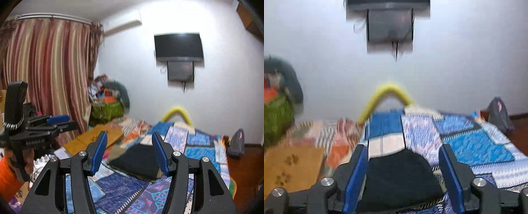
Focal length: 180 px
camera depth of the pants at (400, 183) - 50 centimetres
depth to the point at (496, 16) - 145 centimetres
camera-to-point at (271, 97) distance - 121 centimetres
